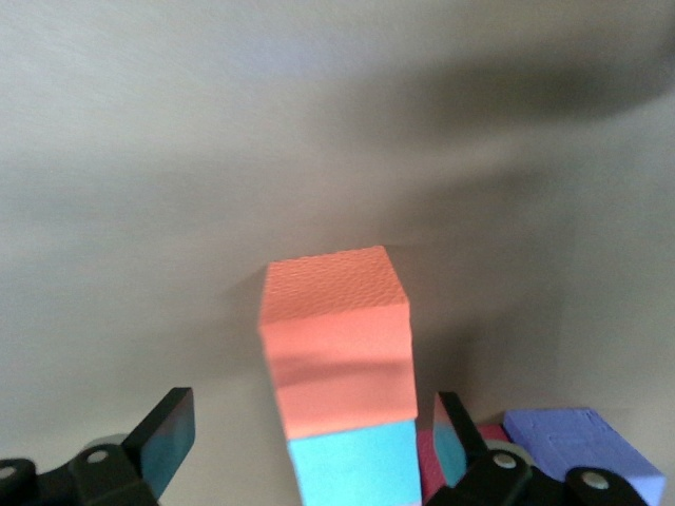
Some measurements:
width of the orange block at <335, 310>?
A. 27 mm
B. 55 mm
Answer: B
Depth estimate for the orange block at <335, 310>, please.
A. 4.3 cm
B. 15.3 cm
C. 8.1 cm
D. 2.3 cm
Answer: B
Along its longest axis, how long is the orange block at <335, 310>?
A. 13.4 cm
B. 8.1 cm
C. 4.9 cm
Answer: B
